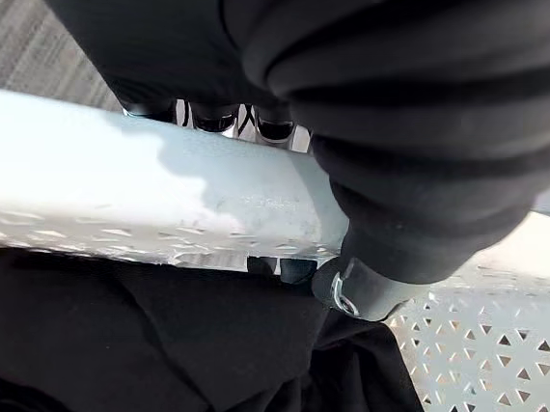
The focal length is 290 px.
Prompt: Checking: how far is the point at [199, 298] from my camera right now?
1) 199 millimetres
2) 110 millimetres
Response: 2) 110 millimetres

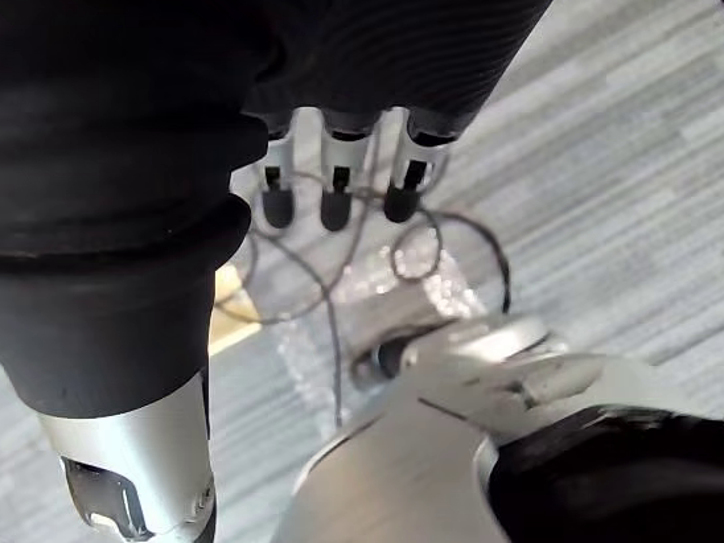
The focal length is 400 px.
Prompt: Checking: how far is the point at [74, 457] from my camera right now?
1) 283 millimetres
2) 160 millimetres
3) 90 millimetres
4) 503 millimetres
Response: 3) 90 millimetres

